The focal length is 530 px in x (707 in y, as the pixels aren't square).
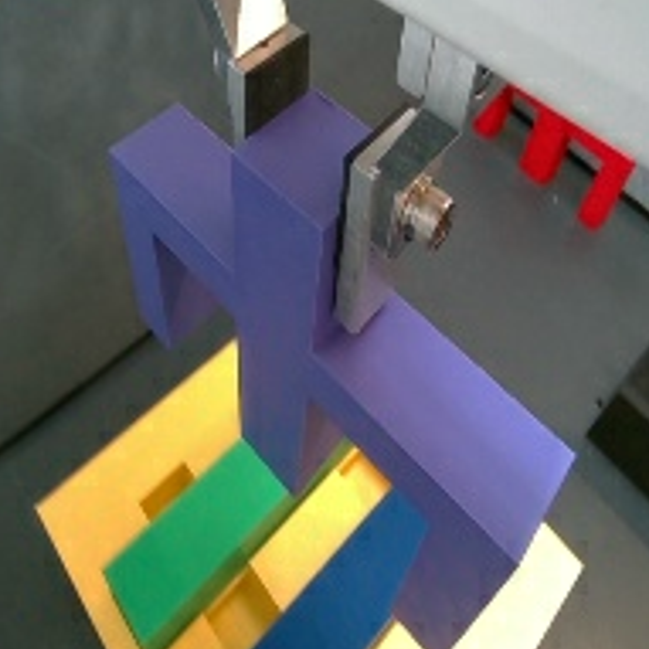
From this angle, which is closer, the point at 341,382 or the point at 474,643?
the point at 341,382

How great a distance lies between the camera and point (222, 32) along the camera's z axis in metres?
0.12

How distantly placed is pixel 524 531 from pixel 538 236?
46.1cm

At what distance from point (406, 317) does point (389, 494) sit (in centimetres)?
16.0

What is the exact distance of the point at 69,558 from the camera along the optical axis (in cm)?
28.3

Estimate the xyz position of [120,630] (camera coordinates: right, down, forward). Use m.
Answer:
(-0.108, 0.122, 0.269)

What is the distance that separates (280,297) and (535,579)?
249mm

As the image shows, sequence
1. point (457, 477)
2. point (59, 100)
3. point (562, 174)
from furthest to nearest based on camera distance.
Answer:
point (562, 174)
point (59, 100)
point (457, 477)

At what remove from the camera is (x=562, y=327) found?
491 millimetres

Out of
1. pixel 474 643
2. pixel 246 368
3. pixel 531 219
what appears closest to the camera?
pixel 246 368

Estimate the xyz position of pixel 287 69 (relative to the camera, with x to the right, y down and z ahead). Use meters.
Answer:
(-0.010, -0.049, 0.138)

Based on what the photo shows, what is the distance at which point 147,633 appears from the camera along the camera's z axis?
245 mm

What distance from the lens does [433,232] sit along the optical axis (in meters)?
0.11

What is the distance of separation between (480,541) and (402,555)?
0.16 meters

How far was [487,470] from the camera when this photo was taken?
13.5 centimetres

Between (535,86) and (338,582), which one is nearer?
(535,86)

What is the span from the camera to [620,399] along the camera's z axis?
0.40m

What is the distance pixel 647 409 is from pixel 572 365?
80 mm

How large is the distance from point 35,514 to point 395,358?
1.004ft

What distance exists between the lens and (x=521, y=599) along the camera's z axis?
1.014ft

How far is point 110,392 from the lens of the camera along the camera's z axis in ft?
1.30

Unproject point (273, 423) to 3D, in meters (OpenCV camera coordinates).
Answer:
(-0.018, 0.026, 0.182)
